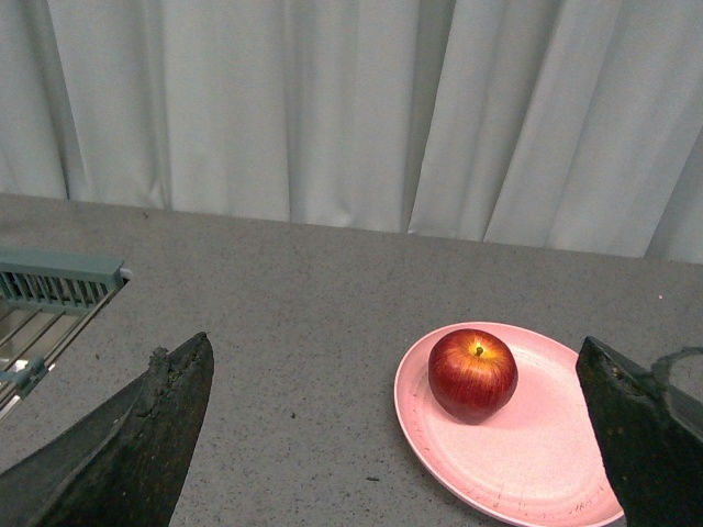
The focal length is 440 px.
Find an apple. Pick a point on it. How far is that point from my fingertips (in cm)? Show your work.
Where the fingertips would meet: pixel (394, 350), depth ≈ 10.2 cm
Apple: pixel (472, 368), depth ≈ 38.1 cm
Forward = object depth − fingertip depth = 38.1 − 10.2 = 27.9 cm
Right of the fingertips ≈ 9.7 cm
Down from the fingertips ≈ 6.6 cm
Distance = √(forward² + right² + down²) = √(27.9² + 9.7² + 6.6²) = 30.3 cm
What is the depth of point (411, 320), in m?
0.550
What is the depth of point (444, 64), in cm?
57.4
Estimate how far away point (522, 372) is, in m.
0.469
